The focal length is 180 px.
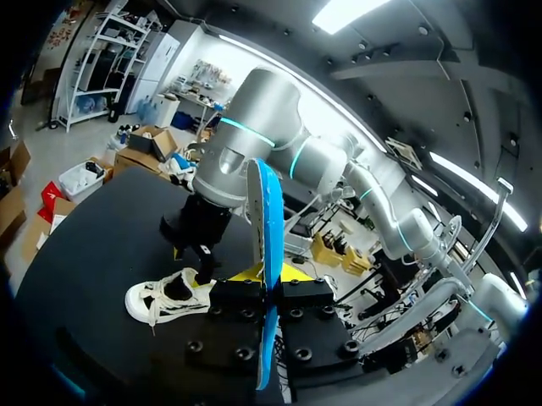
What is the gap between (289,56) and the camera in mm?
3339

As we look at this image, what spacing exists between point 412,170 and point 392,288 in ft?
17.902

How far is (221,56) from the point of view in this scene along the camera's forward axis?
344.1 cm

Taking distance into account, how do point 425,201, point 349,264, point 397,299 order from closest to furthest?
point 397,299
point 349,264
point 425,201

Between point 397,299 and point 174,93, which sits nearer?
point 397,299

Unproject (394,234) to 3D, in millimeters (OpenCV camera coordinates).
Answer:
(389, 116, 470)

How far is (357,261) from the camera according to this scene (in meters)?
2.433

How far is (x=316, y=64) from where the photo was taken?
11.394 ft

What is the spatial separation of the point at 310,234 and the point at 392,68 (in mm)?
2784

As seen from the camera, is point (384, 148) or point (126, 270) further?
point (384, 148)

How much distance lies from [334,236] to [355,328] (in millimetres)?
1789

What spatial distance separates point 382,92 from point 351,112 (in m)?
1.130

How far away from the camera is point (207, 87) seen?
383.1 cm

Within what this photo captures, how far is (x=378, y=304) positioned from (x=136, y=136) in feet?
10.464

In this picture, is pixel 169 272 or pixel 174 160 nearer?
pixel 169 272

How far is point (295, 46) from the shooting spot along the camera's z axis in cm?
318.3

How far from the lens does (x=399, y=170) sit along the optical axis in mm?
5337

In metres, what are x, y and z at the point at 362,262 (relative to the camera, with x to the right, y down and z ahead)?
(1.413, 1.019, 2.457)

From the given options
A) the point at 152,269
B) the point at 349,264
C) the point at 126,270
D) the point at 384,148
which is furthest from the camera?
the point at 384,148

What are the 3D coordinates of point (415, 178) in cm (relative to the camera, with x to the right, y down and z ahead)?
(482.5, -69.1, 462.1)

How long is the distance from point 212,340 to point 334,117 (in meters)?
5.267

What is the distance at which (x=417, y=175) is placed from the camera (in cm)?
447.5

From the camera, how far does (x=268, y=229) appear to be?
0.093m
